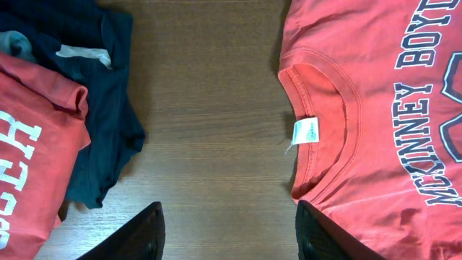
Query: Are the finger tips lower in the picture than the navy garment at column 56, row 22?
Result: yes
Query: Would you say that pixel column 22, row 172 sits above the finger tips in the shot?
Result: yes
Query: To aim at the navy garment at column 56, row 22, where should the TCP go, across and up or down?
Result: left: 20.4 centimetres, up: 6.7 centimetres
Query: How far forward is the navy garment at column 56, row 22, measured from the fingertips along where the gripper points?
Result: 22.7 centimetres
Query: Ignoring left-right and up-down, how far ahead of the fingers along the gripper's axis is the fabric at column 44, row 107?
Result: 14.3 centimetres
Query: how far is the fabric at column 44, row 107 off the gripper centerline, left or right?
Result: left: 18.4 centimetres
